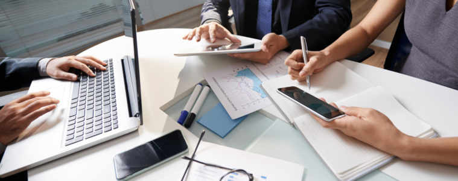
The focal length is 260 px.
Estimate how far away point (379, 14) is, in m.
0.76
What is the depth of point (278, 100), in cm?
55.8
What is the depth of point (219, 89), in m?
0.62
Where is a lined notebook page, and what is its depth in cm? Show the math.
Position in the image: (350, 146)
Endpoints: (314, 148), (409, 111)
Span in pixels = √((409 - 314)² + (148 - 111)²) = 102 px
Actual span ≈ 19.0 cm
Distance = focal length × actual span / span in pixels = 260 × 19.0 / 102 = 48.4 cm
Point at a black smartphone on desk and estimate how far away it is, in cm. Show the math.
Position in the image: (311, 103)
Endpoints: (278, 88), (342, 116)
Span in pixels = √((342 - 278)² + (116 - 88)²) = 70 px
Actual span ≈ 13.8 cm
Distance = focal length × actual span / span in pixels = 260 × 13.8 / 70 = 51.3 cm
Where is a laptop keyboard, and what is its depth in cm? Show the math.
Position in the image: (92, 105)
Endpoints: (80, 140), (109, 59)
Span in pixels = √((109 - 80)² + (140 - 59)²) = 86 px
Actual span ≈ 19.2 cm
Distance = focal length × actual span / span in pixels = 260 × 19.2 / 86 = 58.0 cm
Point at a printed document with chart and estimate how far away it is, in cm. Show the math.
Position in the image: (245, 84)
Endpoints: (218, 98), (288, 54)
Span in pixels = √((288 - 218)² + (98 - 54)²) = 83 px
Actual span ≈ 20.6 cm
Distance = focal length × actual span / span in pixels = 260 × 20.6 / 83 = 64.5 cm
